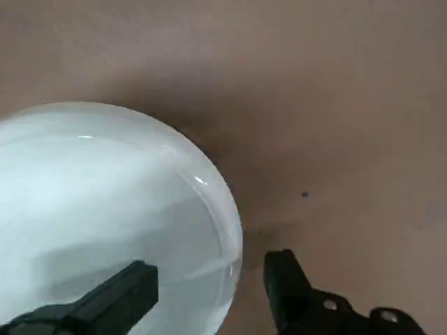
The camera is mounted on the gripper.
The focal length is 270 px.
Query: Need depth of pixel (x=377, y=283) from the camera. [inches]
Result: 9.1
Query: Which is nearer in depth, pixel (x=198, y=50) or pixel (x=248, y=251)?
Result: pixel (x=198, y=50)
Query: Give the range difference of pixel (x=381, y=123) relative to pixel (x=150, y=56). [inches]
Result: 1.5
Query: Can you tell how far pixel (x=344, y=264) is from the camera? [inches]
Result: 8.6
